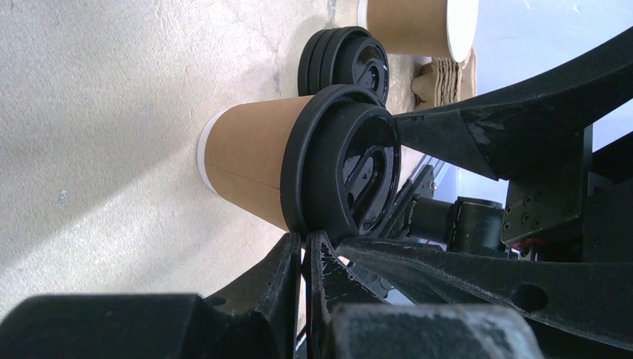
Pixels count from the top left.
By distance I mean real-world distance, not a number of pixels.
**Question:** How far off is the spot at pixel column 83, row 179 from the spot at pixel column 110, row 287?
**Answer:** 6.0 cm.

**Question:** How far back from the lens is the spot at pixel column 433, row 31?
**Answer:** 26.9 cm.

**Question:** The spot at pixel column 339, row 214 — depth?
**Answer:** 13.7 cm.

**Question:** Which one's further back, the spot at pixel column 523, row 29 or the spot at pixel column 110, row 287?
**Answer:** The spot at pixel column 523, row 29.

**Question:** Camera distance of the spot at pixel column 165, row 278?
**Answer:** 19.3 cm.

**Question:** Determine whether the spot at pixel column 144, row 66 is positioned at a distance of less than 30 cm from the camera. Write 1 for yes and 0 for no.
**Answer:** 1

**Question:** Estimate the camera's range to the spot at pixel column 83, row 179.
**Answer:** 15.0 cm.

